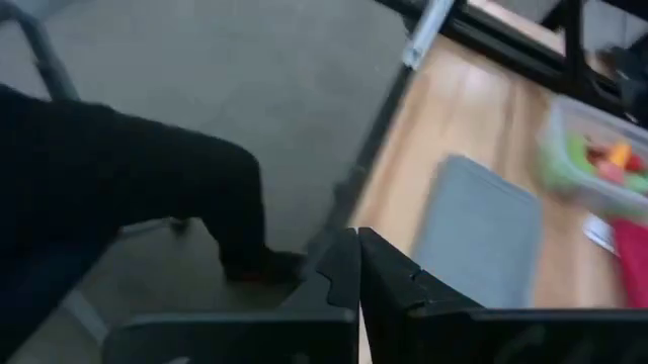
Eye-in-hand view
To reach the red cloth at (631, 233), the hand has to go right.
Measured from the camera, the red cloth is thirty-six centimetres away.
